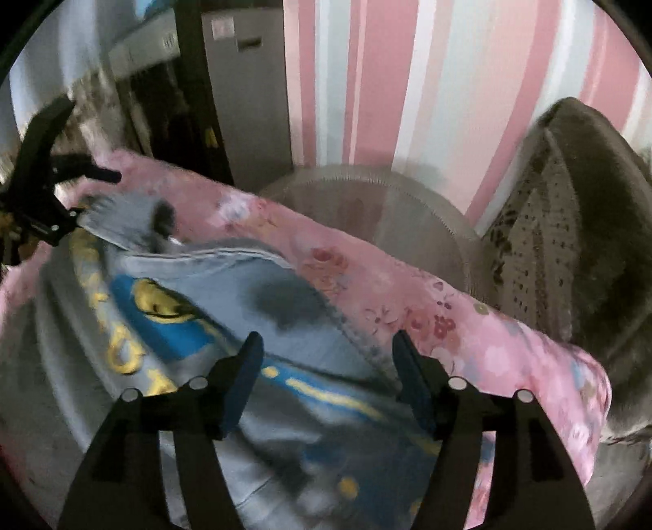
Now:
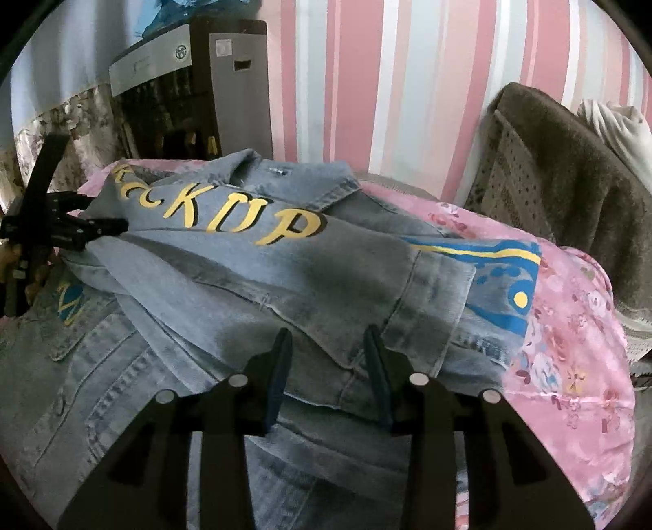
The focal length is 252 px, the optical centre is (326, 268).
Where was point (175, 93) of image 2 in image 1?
[170, 82]
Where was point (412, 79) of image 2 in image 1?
[450, 72]
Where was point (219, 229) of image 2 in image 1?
moved
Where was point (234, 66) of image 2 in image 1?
[237, 47]
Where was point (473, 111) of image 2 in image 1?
[519, 122]
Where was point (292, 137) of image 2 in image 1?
[311, 118]
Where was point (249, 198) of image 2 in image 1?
moved
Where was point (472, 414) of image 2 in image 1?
on the gripper
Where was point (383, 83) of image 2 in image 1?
[415, 73]
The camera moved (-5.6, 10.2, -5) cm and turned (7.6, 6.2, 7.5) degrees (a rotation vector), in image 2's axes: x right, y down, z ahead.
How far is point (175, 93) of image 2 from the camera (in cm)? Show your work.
Match in image 1: (170, 82)
Lens distortion: too large to triangulate
Estimated depth ≈ 36.7 cm
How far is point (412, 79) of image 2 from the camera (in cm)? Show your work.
Match in image 1: (450, 72)
Lens distortion: too large to triangulate
Estimated depth ≈ 48.3 cm
